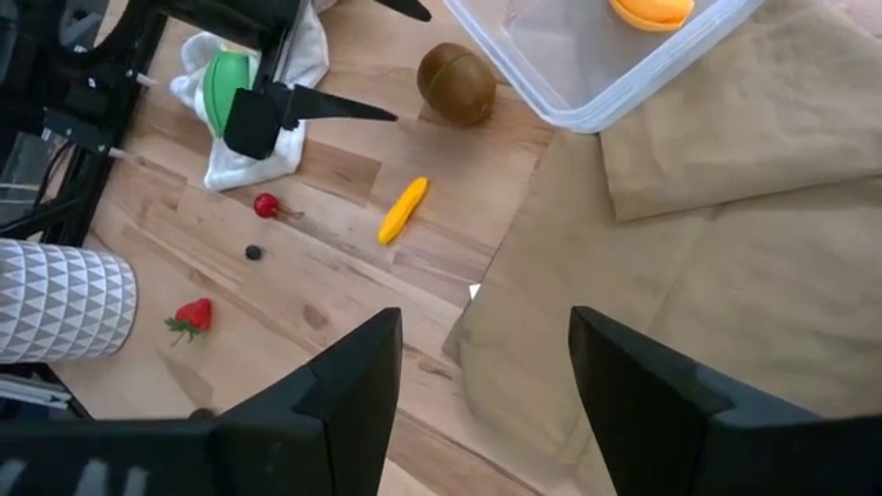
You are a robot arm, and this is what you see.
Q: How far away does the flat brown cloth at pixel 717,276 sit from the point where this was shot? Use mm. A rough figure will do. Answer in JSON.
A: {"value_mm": 272}
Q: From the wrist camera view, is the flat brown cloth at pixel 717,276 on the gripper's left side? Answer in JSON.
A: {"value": false}
